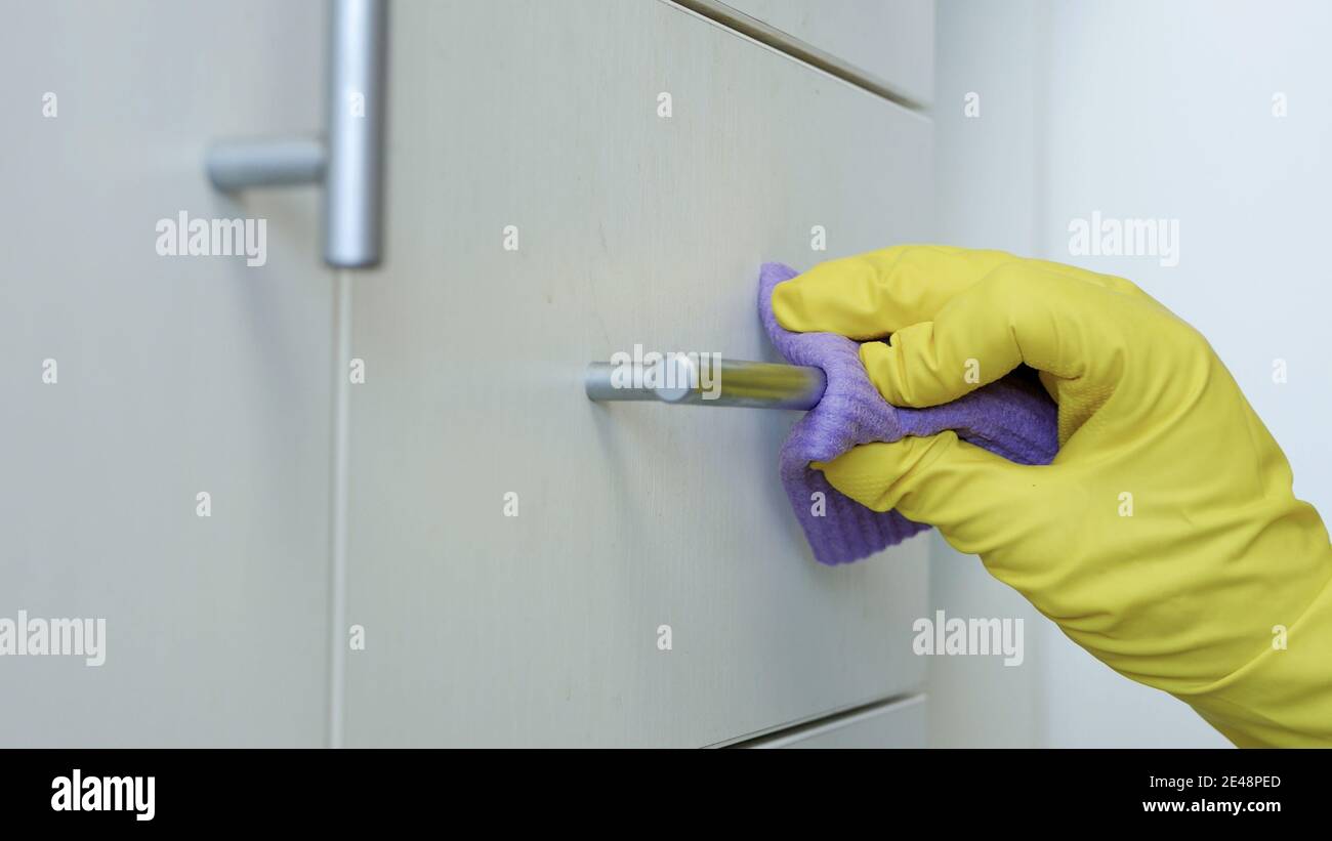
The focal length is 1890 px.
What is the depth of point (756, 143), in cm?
64.0
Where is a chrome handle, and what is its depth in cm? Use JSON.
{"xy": [706, 382], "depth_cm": 52.6}
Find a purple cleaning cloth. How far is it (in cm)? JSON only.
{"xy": [873, 421], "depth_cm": 58.8}
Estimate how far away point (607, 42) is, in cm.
56.6
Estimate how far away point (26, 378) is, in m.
0.438
